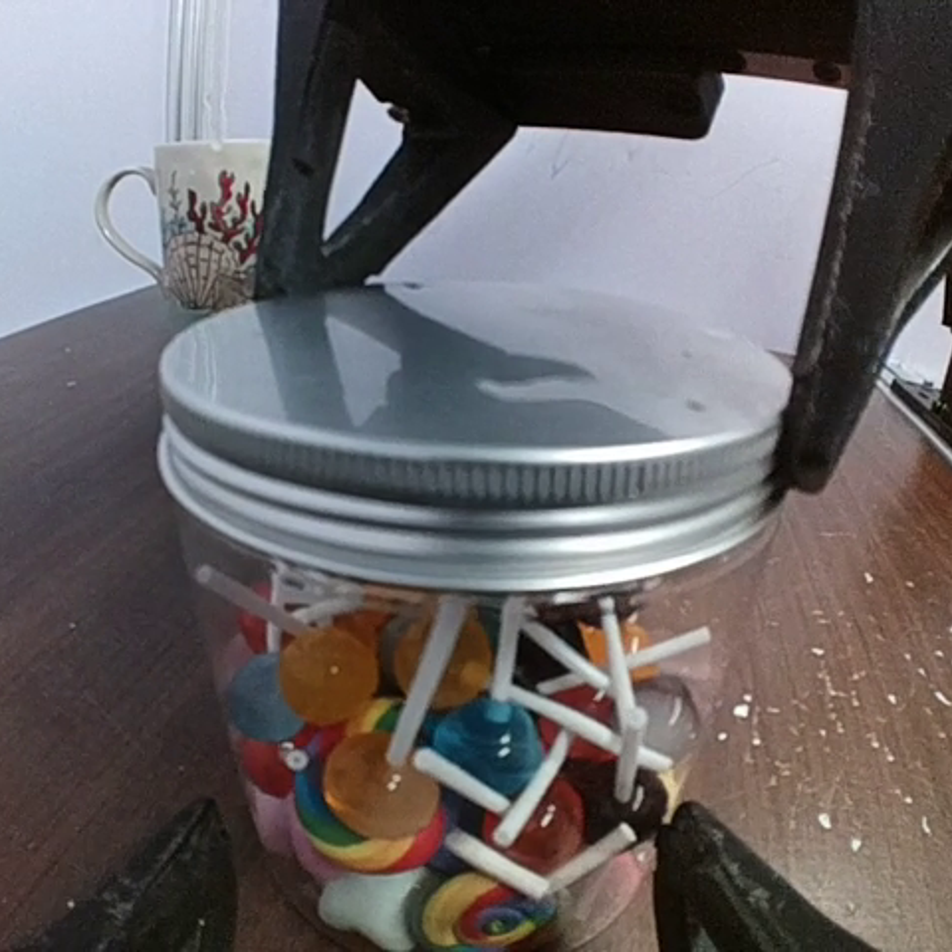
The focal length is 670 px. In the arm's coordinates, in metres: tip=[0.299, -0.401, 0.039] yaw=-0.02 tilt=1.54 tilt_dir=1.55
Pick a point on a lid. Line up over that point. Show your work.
Lid: at (469, 437)
Going straight down, the gripper lands at: (446, 842)
Error right in the image ≈ -0.002 m
Error up in the image ≈ -0.009 m, ignoring height (the point only appears above the landing spot because of the viewpoint)
Image right, in the arm's axes = (cos(yaw), sin(yaw)) = (cos(-0.02), sin(-0.02)) = (1.000, -0.020)
Image up, in the arm's axes = (-sin(yaw), cos(yaw)) = (0.020, 1.000)
Move = error right × image right + error up × image up = -0.002 × (1.000, -0.020) + (-0.009) × (0.020, 1.000) = (-0.002, -0.009) m
Goal = tip + move = (0.299, -0.401) + (-0.002, -0.009) = (0.297, -0.410) m
Distance to move = √((-0.002)² + (-0.009)²) = 0.009 m
Lined up already (within 0.02 m)? 0.009 < 0.02, so yes
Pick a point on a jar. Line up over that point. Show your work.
Jar: at (476, 506)
Going straight down, the gripper lands at: (446, 842)
Error right in the image ≈ -0.002 m
Error up in the image ≈ -0.013 m, ignoring height (the point only appears above the landing spot because of the viewpoint)
Image right, in the arm's axes = (cos(yaw), sin(yaw)) = (cos(-0.02), sin(-0.02)) = (1.000, -0.020)
Image up, in the arm's axes = (-sin(yaw), cos(yaw)) = (0.020, 1.000)
Move = error right × image right + error up × image up = -0.002 × (1.000, -0.020) + (-0.013) × (0.020, 1.000) = (-0.002, -0.013) m
Goal = tip + move = (0.299, -0.401) + (-0.002, -0.013) = (0.297, -0.414) m
Distance to move = √((-0.002)² + (-0.013)²) = 0.013 m
Lined up already (within 0.02 m)? 0.013 < 0.02, so yes
